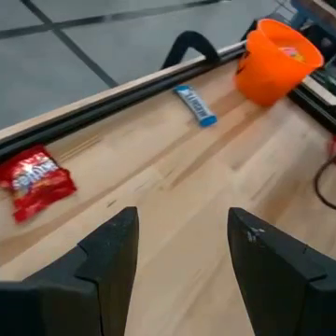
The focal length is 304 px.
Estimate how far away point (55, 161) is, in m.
0.34
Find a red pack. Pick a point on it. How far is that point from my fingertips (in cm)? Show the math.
Where the fingertips would meet: pixel (186, 223), depth: about 11.0 cm
Red pack: pixel (32, 182), depth: about 31.5 cm
Ahead = object depth - fingertip depth = 31.5 - 11.0 = 20.5 cm
Right of the fingertips: about -14.2 cm
Down from the fingertips: about -0.7 cm
Distance = sqrt(ahead^2 + right^2 + down^2) = sqrt(20.5^2 + (-14.2)^2 + (-0.7)^2) = 24.9 cm
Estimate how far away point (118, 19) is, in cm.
241.6
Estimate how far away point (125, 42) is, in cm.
224.6
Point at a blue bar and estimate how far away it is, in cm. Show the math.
Pixel: (195, 105)
Edge pixels: (181, 84), (211, 125)
Size in the image = sqrt((211 - 181)^2 + (125 - 84)^2) = 51 px
Physical size: about 9.1 cm
Depth = focal length * physical size / size in the image = 304 * 9.1 / 51 = 54.2 cm
